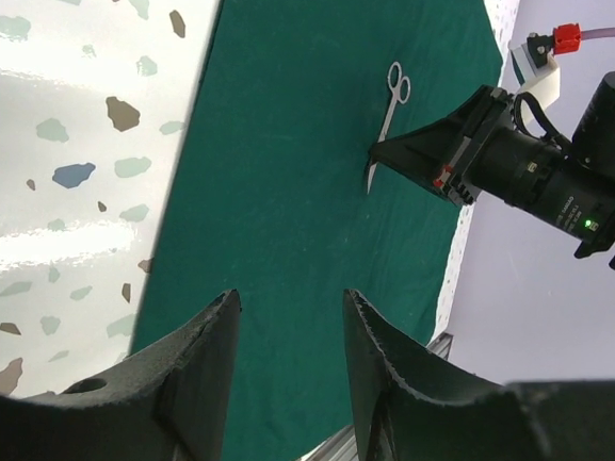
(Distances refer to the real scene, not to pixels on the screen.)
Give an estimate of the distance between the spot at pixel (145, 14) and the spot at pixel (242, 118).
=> 8.4 centimeters.
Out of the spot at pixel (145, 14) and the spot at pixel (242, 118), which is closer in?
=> The spot at pixel (145, 14).
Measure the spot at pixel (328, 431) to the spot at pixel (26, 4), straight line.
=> 49.6 centimeters.
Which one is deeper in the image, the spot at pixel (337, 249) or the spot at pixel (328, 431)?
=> The spot at pixel (328, 431).
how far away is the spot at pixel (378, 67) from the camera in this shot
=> 39.1 centimeters.
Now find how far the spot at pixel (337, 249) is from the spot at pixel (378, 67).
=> 18.0 centimeters.
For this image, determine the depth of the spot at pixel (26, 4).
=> 16.6 centimeters.
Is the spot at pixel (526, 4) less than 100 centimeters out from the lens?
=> Yes.
